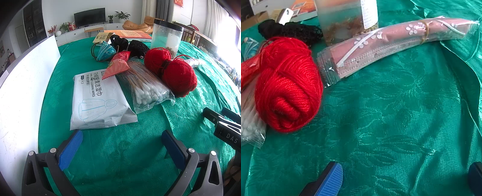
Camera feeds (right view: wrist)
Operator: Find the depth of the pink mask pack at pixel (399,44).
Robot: ~0.176 m
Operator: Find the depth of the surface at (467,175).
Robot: ~0.092 m
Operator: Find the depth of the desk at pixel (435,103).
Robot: ~0.139 m
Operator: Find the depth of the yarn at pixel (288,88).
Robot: ~0.119 m
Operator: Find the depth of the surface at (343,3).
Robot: ~0.190 m
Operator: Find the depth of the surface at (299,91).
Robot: ~0.124 m
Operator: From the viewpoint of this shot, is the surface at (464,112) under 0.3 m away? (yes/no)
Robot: yes
